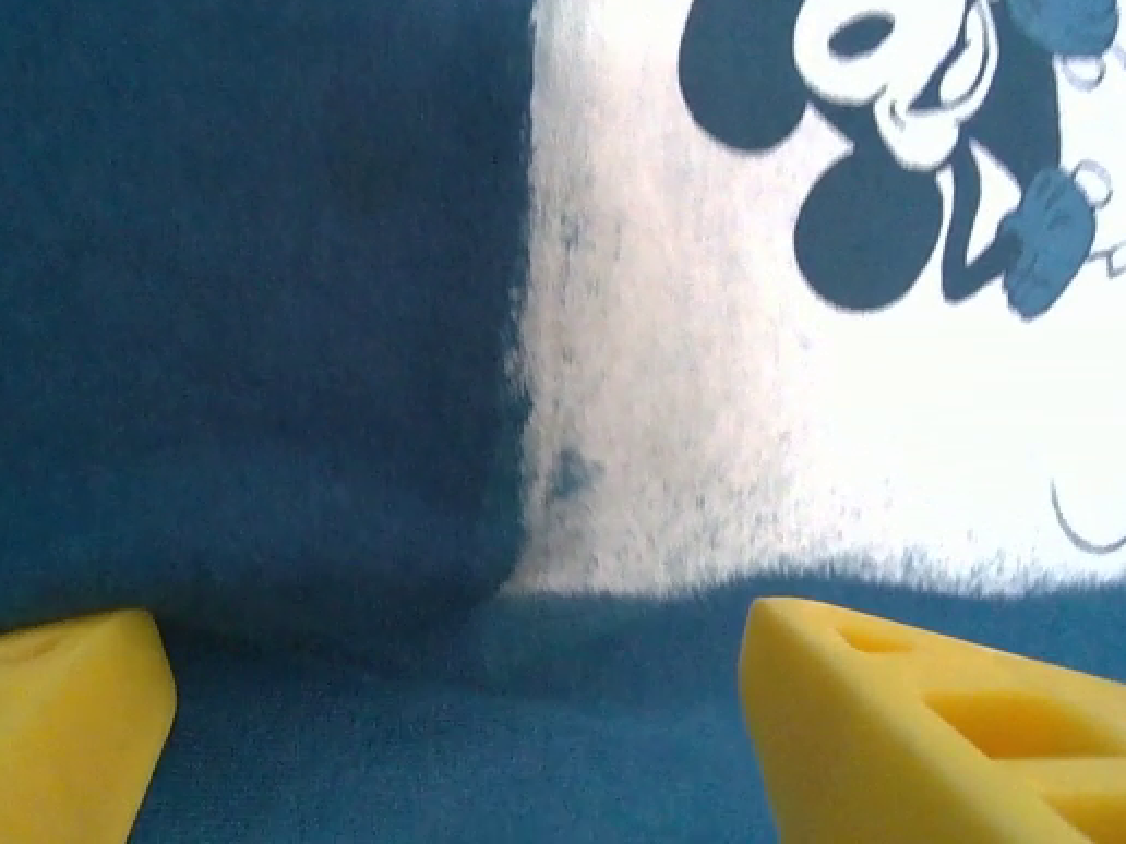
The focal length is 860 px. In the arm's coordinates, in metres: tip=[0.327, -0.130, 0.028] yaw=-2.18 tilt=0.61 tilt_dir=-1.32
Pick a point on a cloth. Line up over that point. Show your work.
Cloth: pixel (204, 136)
Going straight down, the gripper lands at: (410, 620)
Offset right in the image ≈ -0.024 m
Offset up in the image ≈ 0.055 m
Image right, in the arm's axes = (cos(yaw), sin(yaw)) = (cos(-2.18), sin(-2.18)) = (-0.572, -0.820)
Image up, in the arm's axes = (-sin(yaw), cos(yaw)) = (0.820, -0.572)
Move = offset right × image right + offset up × image up = -0.024 × (-0.572, -0.820) + 0.055 × (0.820, -0.572) = (0.059, -0.012) m
Target = tip + move = (0.327, -0.130) + (0.059, -0.012) = (0.386, -0.142) m
Length of the move = √(0.059² + (-0.012)²) = 0.060 m
Lined up to begin with (within 0.02 m)? 0.060 ≥ 0.02, so no
